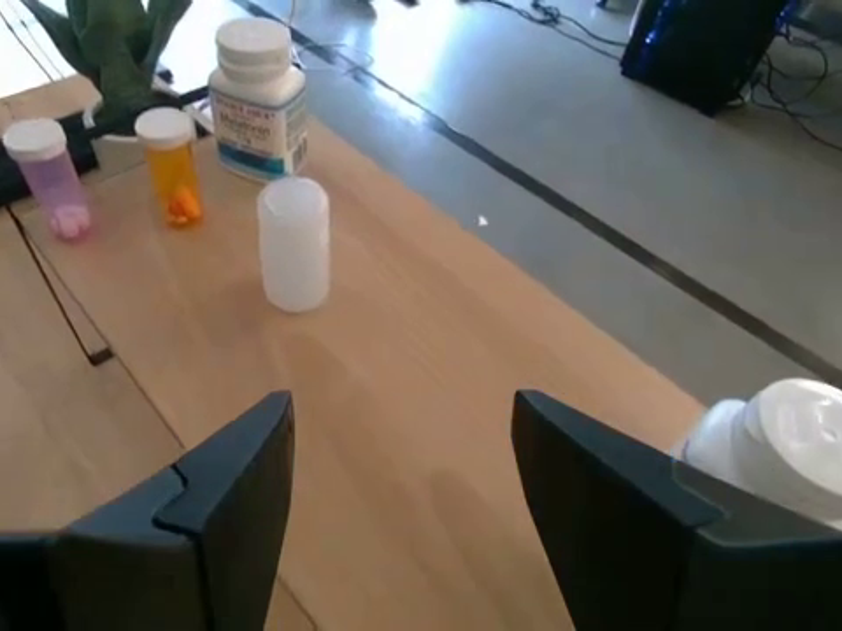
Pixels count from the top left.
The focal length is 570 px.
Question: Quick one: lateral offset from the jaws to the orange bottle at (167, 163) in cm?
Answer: Around 10.9 centimetres left.

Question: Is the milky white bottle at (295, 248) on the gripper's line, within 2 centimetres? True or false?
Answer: False

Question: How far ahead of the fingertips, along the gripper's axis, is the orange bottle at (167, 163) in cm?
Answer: Close to 20.2 centimetres.

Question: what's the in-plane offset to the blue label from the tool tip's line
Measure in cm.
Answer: 6.7 centimetres left and 5.6 centimetres up.

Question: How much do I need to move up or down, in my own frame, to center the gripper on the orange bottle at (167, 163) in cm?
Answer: A correction of 2.6 centimetres up.

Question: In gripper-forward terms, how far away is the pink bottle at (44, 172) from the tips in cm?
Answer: About 18.5 centimetres, forward only.

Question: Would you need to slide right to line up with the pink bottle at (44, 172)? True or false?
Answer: False

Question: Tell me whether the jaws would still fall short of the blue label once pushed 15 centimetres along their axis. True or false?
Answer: True

